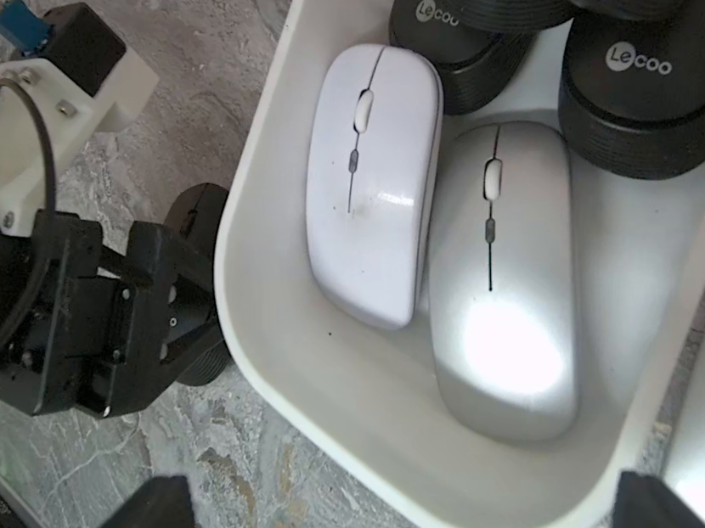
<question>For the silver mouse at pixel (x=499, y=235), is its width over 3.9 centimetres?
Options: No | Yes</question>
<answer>Yes</answer>
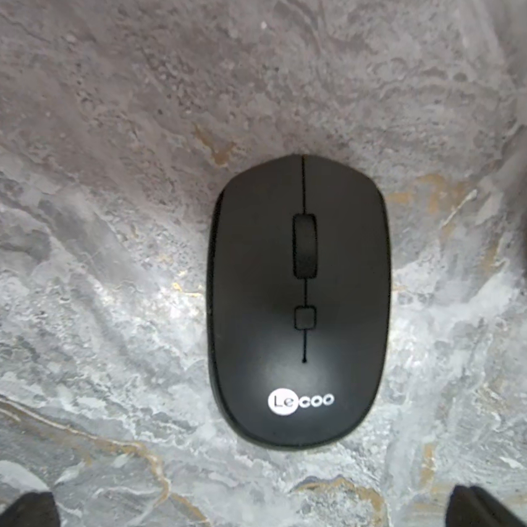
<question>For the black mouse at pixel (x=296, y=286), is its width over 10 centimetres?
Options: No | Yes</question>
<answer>No</answer>
